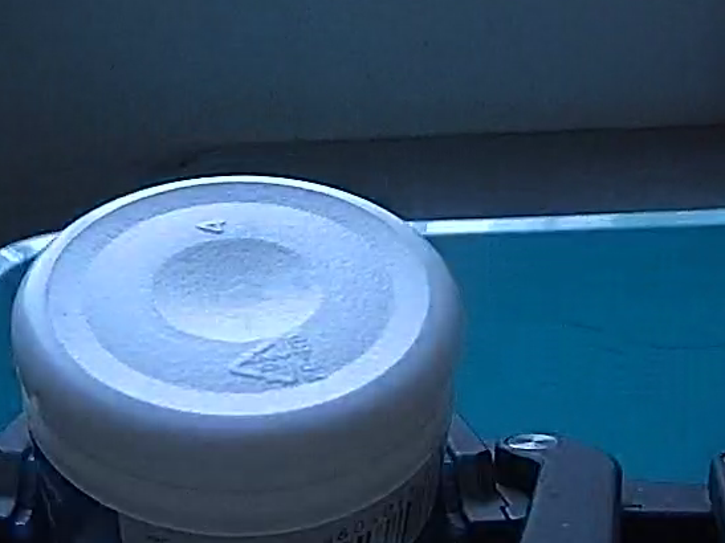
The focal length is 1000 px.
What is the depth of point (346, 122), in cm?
81.8
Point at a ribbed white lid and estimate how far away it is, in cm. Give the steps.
Pixel: (231, 352)
Endpoints: (15, 356), (456, 356)
Apparent size = 456 - 15 = 441 px
True size: about 4.3 cm
Depth = focal length * true size / apparent size = 1000 * 4.3 / 441 = 9.8 cm
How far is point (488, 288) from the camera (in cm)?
33.6
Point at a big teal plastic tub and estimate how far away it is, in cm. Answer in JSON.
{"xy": [635, 334], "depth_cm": 34.0}
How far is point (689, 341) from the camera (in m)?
0.340
